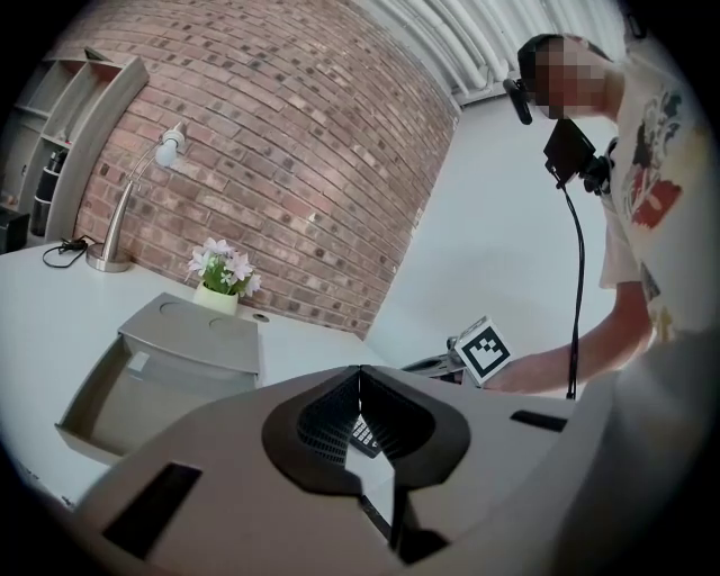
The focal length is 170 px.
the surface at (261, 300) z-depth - 58.3 centimeters
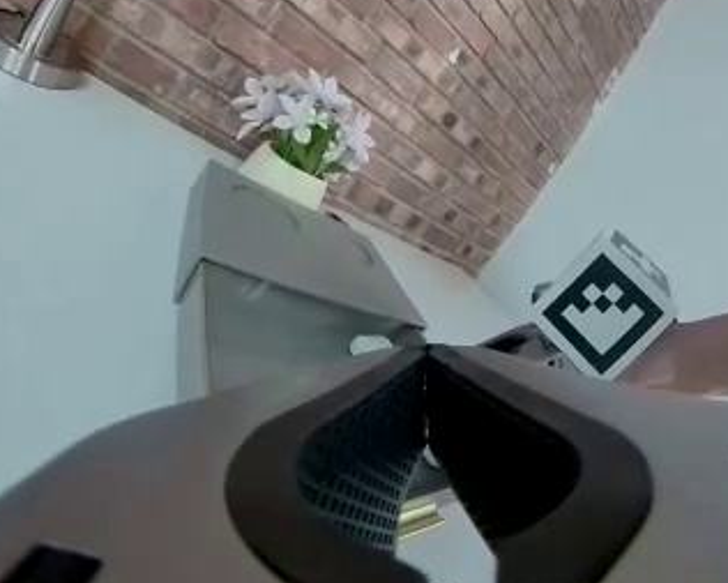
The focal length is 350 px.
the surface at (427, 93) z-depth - 60.1 centimeters
